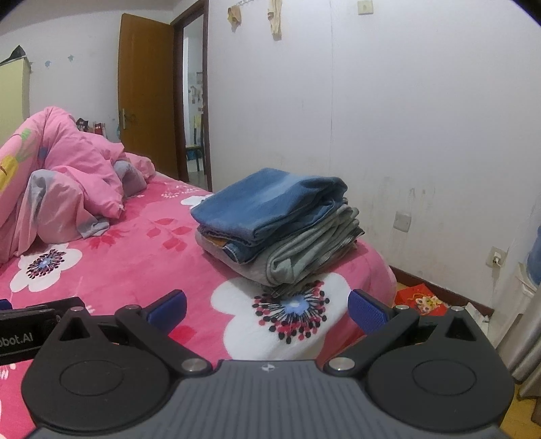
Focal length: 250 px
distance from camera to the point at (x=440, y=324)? 7.1 cm
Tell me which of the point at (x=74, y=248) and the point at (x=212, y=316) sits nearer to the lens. The point at (x=212, y=316)
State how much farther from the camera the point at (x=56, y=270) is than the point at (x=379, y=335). 36.9 cm
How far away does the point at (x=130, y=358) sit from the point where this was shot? 5.5 cm
